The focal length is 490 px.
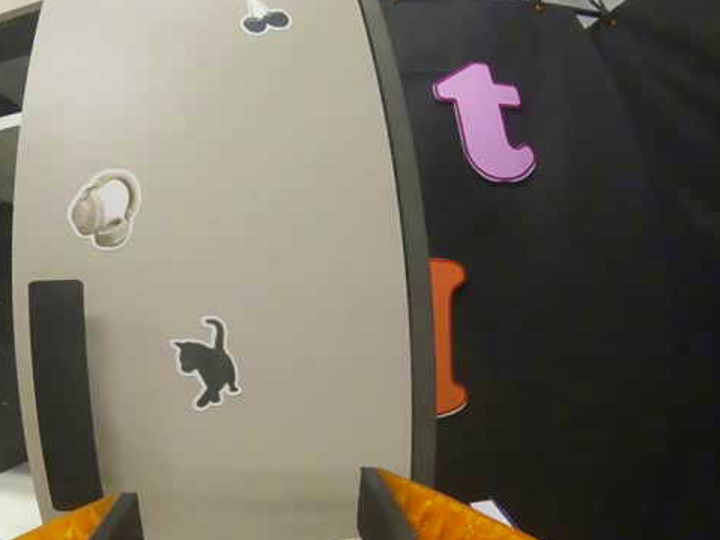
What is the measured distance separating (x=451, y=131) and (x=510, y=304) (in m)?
0.369

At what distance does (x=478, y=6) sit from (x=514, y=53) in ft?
0.525

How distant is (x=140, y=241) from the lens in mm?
296

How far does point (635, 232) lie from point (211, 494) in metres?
0.933

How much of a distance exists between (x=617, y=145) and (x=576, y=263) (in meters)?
0.324

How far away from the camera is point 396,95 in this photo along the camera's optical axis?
1.166 ft

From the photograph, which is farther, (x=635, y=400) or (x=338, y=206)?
(x=635, y=400)

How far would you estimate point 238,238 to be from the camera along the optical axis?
1.022ft

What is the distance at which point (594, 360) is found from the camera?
840 millimetres

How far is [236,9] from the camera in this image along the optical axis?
328 mm

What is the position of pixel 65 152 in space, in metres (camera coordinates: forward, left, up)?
(0.288, 0.205, 0.099)

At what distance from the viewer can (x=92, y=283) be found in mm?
286

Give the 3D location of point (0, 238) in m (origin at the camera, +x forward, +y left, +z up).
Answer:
(0.558, 0.515, 0.058)

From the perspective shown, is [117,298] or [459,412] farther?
[459,412]

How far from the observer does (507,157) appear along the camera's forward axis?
2.868 ft

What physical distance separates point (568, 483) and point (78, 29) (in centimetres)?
107.8

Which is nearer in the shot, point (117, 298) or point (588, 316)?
point (117, 298)

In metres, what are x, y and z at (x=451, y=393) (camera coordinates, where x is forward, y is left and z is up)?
(0.804, -0.166, -0.236)

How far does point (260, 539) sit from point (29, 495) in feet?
1.220

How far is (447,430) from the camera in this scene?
0.797m

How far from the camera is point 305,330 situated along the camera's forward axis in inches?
12.39
